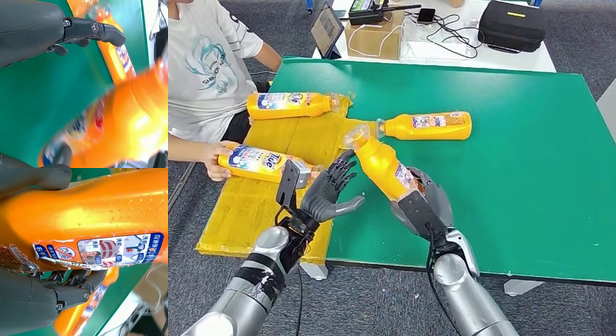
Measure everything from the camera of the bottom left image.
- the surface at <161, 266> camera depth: 70 cm.
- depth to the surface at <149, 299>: 67 cm.
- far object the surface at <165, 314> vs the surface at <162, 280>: The surface at <165, 314>.
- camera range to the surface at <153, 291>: 67 cm.
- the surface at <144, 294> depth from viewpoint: 68 cm.
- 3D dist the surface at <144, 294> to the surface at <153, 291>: 4 cm.
